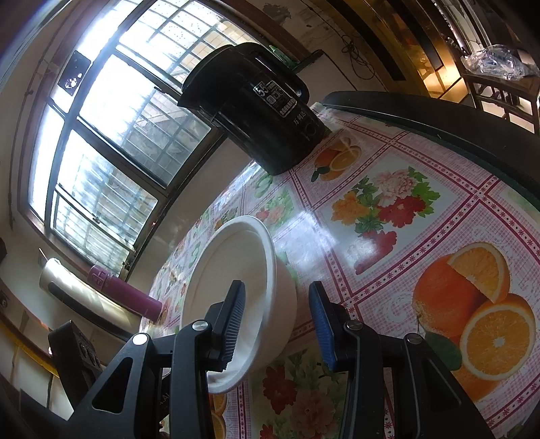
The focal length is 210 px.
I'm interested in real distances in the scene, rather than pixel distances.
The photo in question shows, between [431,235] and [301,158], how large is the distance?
261 mm

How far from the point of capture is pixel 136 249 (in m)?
1.514

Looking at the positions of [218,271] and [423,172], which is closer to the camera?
[423,172]

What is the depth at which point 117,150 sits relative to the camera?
3.546 ft

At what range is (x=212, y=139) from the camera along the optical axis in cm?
115.9

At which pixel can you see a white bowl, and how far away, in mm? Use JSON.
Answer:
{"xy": [223, 270], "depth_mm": 197}

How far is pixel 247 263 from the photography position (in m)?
0.188

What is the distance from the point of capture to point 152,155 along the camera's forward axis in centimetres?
124.5

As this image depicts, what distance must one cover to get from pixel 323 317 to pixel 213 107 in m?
0.340

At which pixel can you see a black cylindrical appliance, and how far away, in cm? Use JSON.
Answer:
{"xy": [257, 111], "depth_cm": 28.6}

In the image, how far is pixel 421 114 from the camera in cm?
16.1

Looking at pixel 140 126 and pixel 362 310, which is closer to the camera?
pixel 362 310

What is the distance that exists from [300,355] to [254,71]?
0.372m

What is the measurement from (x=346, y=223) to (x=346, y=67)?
1.250 metres

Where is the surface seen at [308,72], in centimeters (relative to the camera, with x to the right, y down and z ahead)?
(18.8, -89.8, 90.5)

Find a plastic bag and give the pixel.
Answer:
(500, 64)

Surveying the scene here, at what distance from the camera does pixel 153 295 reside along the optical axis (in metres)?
0.607

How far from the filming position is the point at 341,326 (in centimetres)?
7.7

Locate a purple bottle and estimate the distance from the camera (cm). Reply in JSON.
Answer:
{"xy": [125, 297], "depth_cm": 41.9}

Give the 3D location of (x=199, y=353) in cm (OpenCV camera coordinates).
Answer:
(-2.8, 4.4, 6.3)
